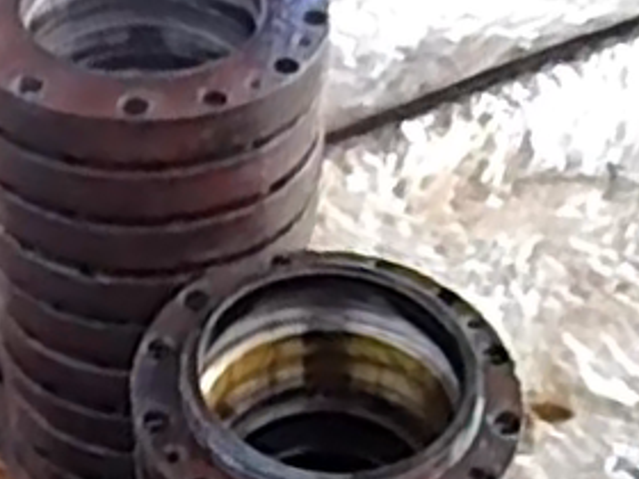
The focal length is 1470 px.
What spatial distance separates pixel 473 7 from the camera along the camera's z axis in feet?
5.51

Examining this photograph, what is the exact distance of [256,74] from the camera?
75.3 centimetres

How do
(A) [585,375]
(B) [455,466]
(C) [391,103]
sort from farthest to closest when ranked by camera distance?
(C) [391,103] → (A) [585,375] → (B) [455,466]

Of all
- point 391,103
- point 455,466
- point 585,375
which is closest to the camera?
point 455,466

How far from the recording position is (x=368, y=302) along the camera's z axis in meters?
0.78

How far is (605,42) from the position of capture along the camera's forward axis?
5.238ft

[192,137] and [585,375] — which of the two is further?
[585,375]

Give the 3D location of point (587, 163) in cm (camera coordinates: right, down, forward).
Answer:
(26.8, -7.6, 145.2)

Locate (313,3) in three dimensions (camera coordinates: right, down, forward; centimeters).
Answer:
(-0.3, -13.0, 81.4)

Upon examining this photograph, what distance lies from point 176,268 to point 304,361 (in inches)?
3.39

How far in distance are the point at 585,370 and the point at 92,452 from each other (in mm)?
510

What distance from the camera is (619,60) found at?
5.122 ft

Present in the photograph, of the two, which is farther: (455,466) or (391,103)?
(391,103)

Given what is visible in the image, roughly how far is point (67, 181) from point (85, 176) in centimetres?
1.1

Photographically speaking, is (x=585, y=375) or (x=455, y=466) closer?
(x=455, y=466)

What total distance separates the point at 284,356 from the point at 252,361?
17 mm

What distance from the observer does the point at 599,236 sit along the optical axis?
1391 mm

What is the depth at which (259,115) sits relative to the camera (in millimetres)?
756

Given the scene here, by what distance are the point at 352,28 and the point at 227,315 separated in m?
0.91

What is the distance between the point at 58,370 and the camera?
2.886 feet

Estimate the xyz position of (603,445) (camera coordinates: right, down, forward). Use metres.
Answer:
(0.234, 0.170, 1.193)

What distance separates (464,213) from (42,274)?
0.65 m

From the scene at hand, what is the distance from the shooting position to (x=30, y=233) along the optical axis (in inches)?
31.69
